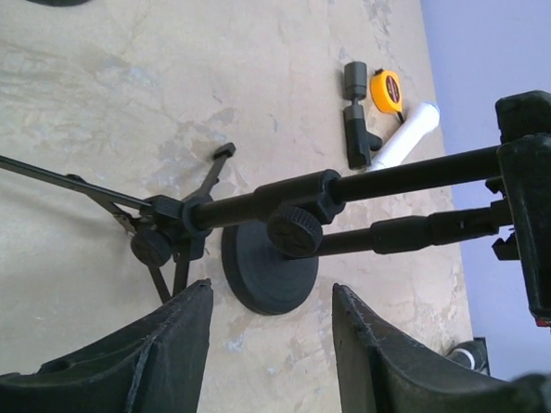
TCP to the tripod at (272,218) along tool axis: 1 in.
